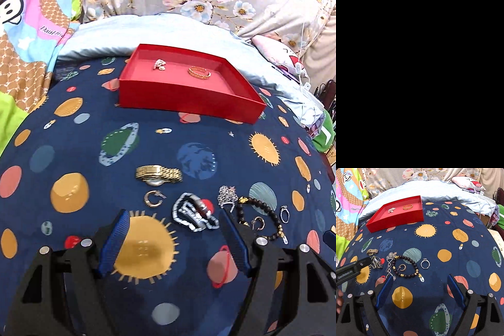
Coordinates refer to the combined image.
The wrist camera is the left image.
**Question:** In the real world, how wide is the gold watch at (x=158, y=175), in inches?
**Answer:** 0.8

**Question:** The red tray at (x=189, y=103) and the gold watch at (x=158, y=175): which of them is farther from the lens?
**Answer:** red tray

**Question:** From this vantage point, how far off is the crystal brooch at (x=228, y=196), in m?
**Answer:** 0.175

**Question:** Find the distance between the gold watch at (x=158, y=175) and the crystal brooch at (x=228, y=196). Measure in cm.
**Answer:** 8.3

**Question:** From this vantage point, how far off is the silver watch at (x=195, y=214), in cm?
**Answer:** 14.8

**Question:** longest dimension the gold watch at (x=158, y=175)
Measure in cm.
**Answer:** 5.0

